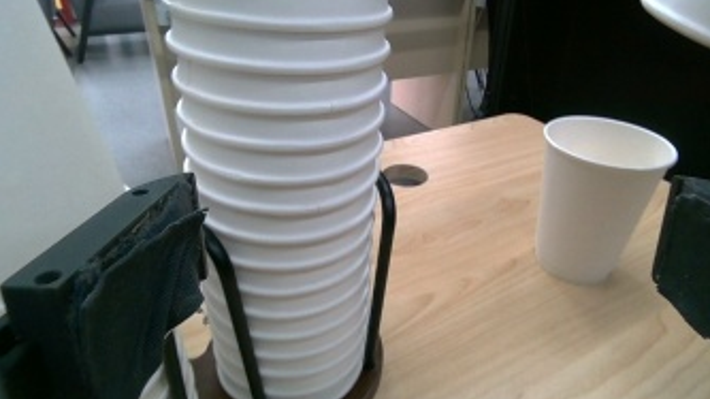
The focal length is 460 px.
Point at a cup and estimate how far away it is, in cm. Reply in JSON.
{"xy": [587, 199], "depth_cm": 31.5}
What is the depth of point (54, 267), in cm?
6.1
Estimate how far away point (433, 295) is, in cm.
34.4
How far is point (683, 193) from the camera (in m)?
0.083
